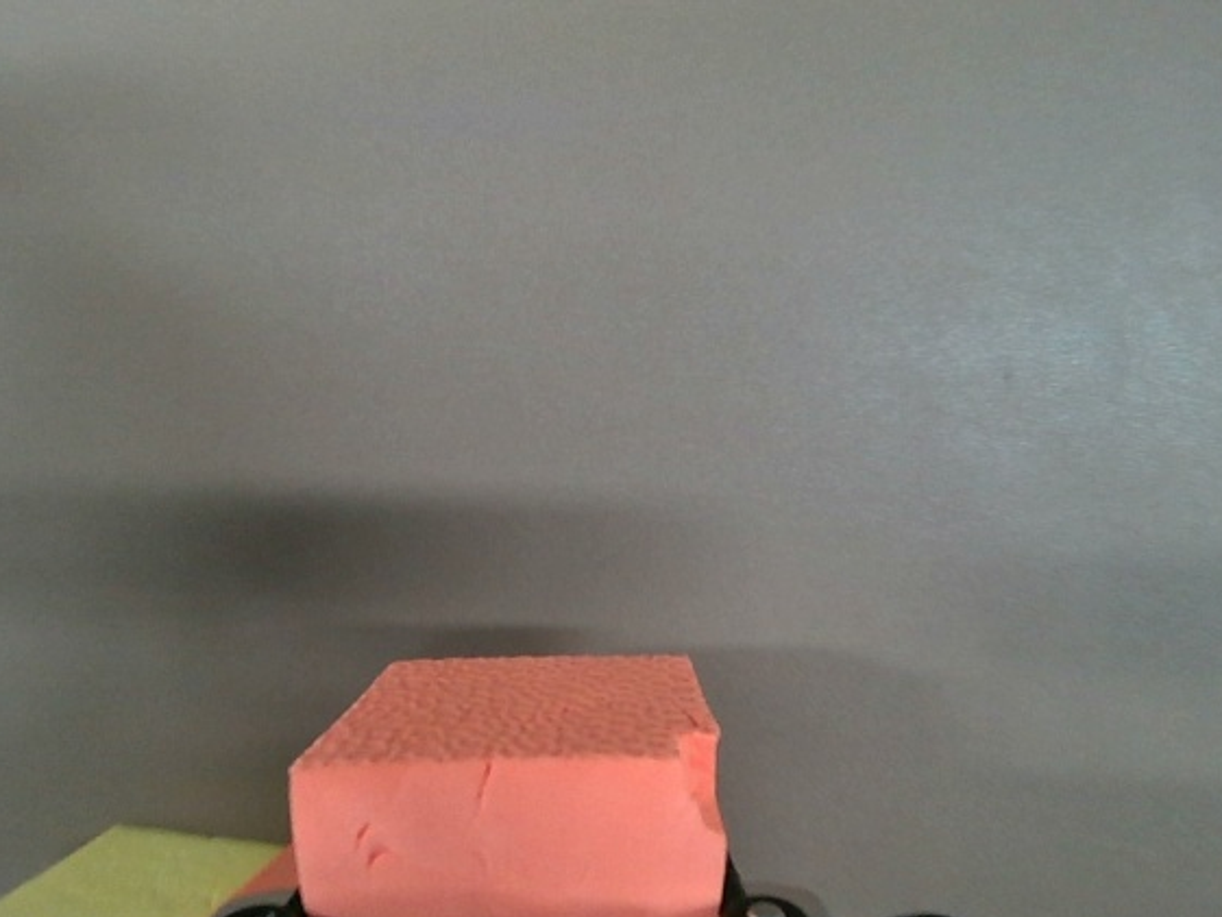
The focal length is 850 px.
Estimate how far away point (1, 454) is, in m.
0.252
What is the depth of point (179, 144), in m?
0.234
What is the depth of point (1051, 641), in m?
0.213
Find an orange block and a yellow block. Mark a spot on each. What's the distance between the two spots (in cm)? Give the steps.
Orange block: pixel (508, 833), depth ≈ 10.3 cm
Yellow block: pixel (155, 883), depth ≈ 22.2 cm
Gap in the image plane ≈ 12.0 cm
Depth gap = 22.2 − 10.3 = 11.9 cm
Distance = √(gap in the image plane² + depth gap²) = √(12.0² + 11.9²) = 16.9 cm
